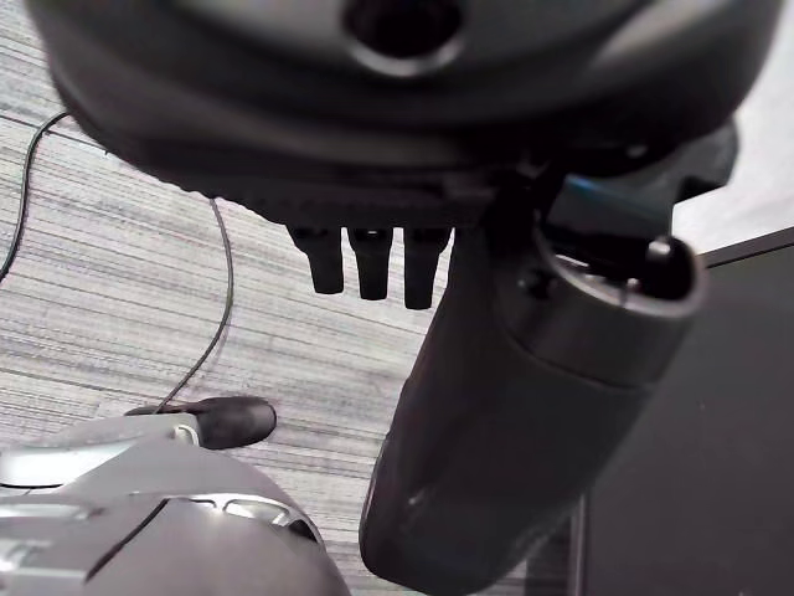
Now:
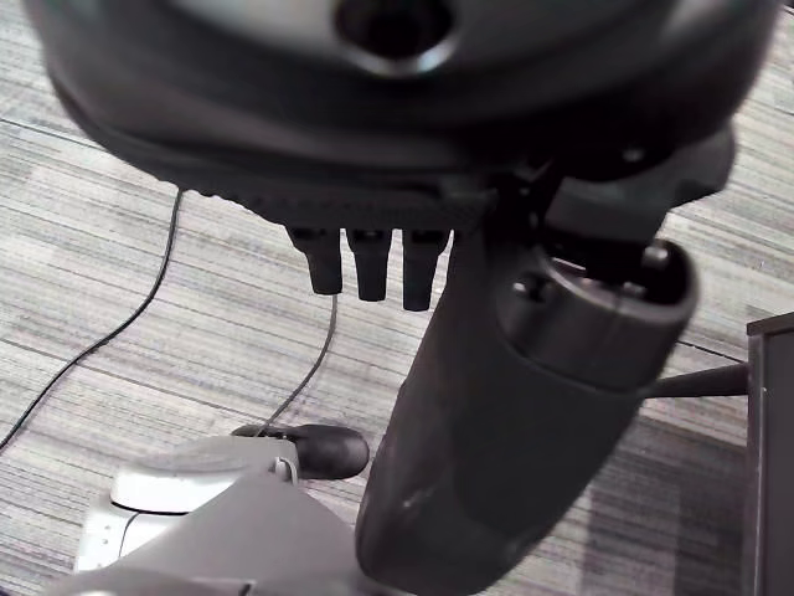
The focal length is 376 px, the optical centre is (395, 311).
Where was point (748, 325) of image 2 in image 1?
out of view
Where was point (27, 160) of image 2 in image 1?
hidden
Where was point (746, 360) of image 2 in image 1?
out of view
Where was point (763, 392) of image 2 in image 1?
out of view
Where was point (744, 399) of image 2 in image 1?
out of view
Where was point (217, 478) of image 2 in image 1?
on the gripper
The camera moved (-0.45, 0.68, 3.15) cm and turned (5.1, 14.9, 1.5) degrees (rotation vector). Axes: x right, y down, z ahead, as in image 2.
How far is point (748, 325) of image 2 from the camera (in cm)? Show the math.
In image 1: out of view, so can't triangulate
Estimated depth: about 54.3 cm
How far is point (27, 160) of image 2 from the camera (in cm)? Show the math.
In image 1: hidden, so can't triangulate
Estimated depth: about 83.8 cm
